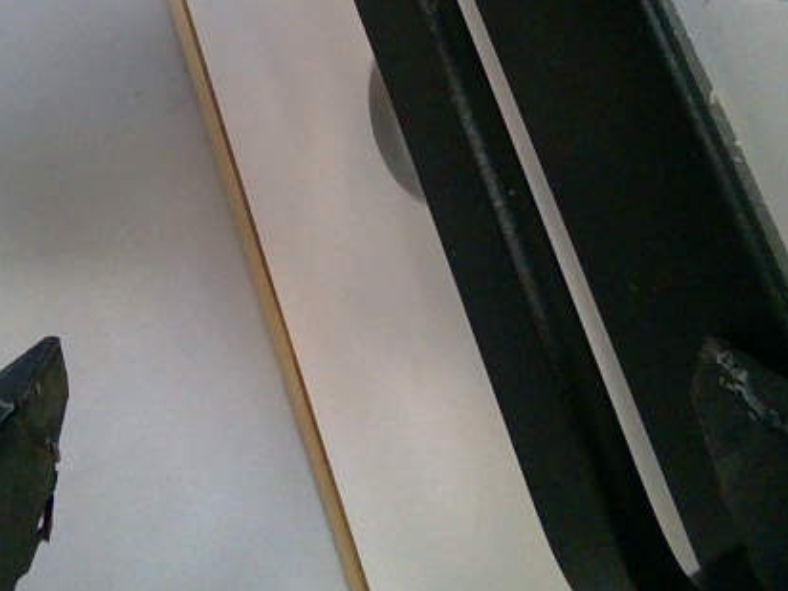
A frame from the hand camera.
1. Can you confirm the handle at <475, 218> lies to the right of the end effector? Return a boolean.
true
